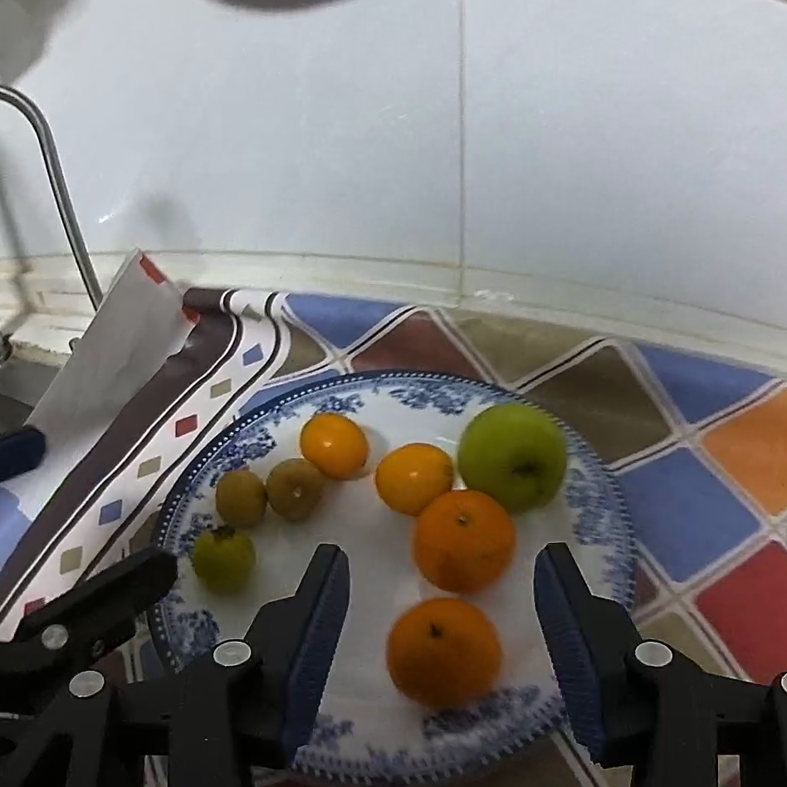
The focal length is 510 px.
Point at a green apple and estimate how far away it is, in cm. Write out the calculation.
Position in the image: (511, 456)
Edge pixels: (467, 426), (562, 484)
Size in pixels = sqrt((562 - 467)^2 + (484 - 426)^2) = 111 px
True size ≈ 4.9 cm
Distance from the camera = focal length * true size / size in pixels = 510 * 4.9 / 111 = 22.5 cm
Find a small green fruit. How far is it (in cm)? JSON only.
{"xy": [223, 555], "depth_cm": 19.1}
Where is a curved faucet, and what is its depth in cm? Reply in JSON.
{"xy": [51, 160], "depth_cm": 20.4}
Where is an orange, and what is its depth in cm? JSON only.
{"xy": [443, 651], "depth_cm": 15.3}
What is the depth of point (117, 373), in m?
0.29
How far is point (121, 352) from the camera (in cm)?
29.1
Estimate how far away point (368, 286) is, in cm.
31.4
